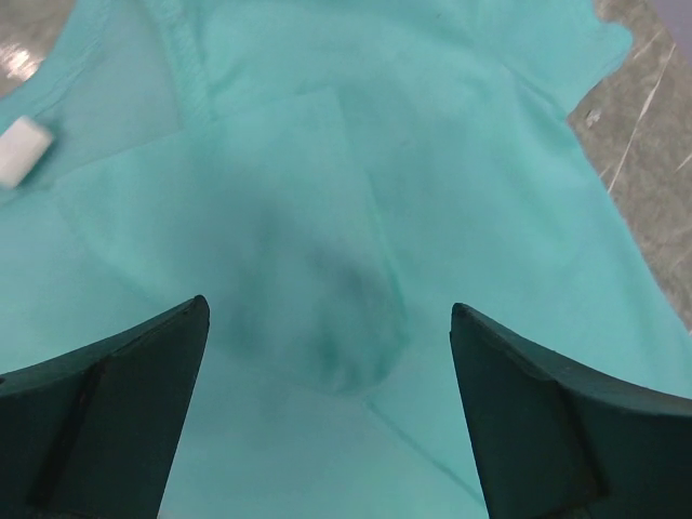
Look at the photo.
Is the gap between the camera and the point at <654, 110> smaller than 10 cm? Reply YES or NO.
NO
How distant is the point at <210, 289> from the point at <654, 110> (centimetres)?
34.0 cm
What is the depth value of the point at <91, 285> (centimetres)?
19.4 cm
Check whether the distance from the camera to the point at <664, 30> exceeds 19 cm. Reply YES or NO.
YES
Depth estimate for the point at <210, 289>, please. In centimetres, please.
21.4 cm
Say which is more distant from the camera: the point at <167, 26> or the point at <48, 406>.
The point at <167, 26>
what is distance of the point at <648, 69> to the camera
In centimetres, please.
30.2 cm
